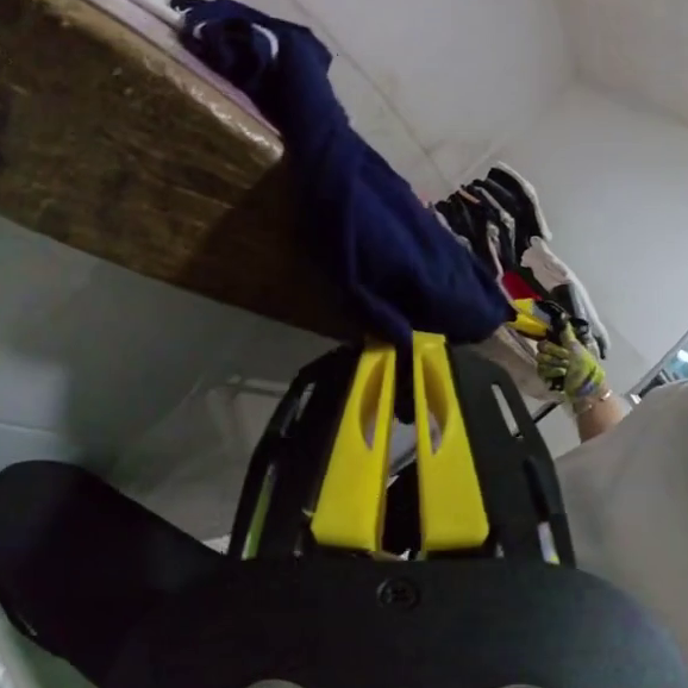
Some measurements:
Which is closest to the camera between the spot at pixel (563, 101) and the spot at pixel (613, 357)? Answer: the spot at pixel (613, 357)
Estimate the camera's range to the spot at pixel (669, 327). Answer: 1.57m
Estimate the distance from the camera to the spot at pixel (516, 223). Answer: 1.29m
